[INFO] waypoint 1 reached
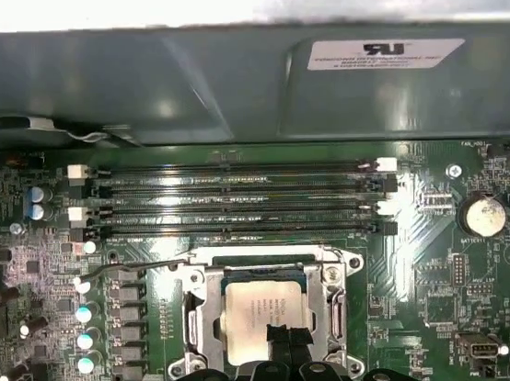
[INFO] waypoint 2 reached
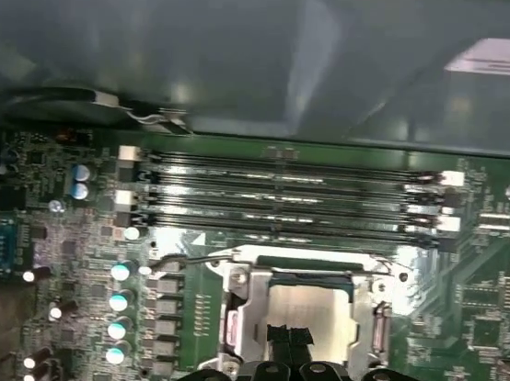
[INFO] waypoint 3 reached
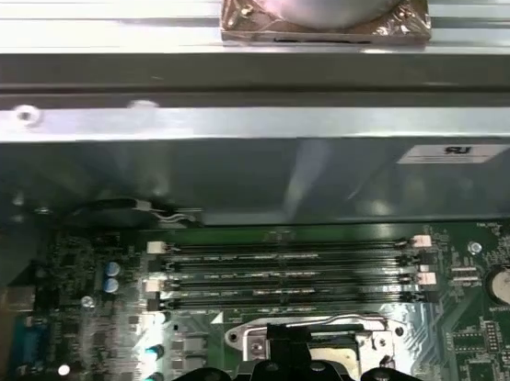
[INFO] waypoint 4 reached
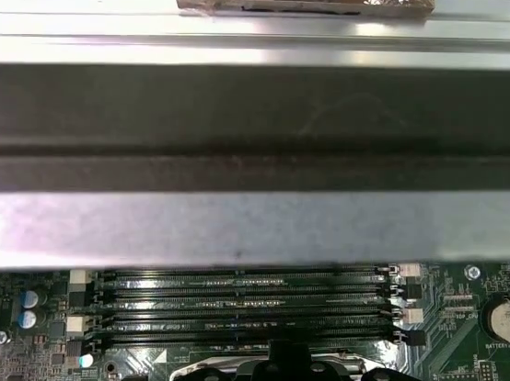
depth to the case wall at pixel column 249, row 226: 33 millimetres
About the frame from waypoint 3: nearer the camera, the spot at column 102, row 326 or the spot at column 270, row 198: the spot at column 270, row 198
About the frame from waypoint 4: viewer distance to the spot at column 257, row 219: 34 millimetres
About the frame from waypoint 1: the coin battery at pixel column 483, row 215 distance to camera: 180 millimetres
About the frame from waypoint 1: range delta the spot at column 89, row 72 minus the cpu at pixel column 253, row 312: -86 millimetres
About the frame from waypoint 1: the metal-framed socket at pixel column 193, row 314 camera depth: 181 millimetres
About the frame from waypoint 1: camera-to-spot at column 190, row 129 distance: 180 millimetres
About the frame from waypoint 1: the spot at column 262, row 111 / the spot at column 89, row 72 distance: 58 millimetres
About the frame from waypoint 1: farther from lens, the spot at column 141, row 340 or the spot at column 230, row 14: the spot at column 141, row 340
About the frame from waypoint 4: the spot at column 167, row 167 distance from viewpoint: 34 millimetres
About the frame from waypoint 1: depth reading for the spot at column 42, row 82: 107 millimetres
